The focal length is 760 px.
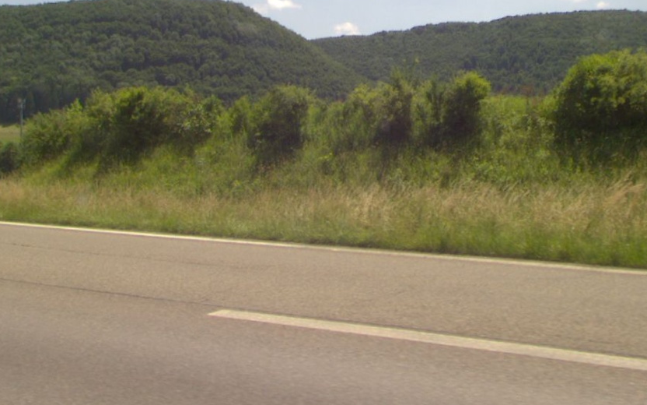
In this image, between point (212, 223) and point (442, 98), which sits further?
point (442, 98)

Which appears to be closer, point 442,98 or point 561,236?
point 561,236

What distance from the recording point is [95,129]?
39.9 m

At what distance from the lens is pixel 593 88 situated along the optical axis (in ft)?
88.7

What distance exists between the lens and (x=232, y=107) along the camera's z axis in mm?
37290

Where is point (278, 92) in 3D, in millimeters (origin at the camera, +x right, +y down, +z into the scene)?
(-2009, -4666, 33474)

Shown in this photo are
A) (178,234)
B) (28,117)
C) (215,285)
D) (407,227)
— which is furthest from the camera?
(28,117)

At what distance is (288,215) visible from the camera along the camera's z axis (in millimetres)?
16410

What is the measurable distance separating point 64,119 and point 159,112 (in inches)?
314

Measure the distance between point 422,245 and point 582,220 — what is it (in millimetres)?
2719

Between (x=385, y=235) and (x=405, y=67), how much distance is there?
748 inches

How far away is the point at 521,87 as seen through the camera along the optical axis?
2993 cm

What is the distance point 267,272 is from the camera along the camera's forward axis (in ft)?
34.5

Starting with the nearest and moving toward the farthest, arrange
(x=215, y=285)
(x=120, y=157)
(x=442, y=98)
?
(x=215, y=285) → (x=442, y=98) → (x=120, y=157)

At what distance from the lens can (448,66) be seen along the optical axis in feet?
99.4

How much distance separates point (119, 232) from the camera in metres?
16.6

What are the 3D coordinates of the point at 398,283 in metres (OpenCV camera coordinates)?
(0.92, 0.95, 9.51)

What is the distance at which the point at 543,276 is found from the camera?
10280 mm

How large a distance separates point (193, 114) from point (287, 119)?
252 inches

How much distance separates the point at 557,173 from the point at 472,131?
4.68 m

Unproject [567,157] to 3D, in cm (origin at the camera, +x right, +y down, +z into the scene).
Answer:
(840, -150, 2638)

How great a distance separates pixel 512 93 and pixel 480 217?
2180cm

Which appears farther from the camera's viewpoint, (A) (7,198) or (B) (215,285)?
(A) (7,198)
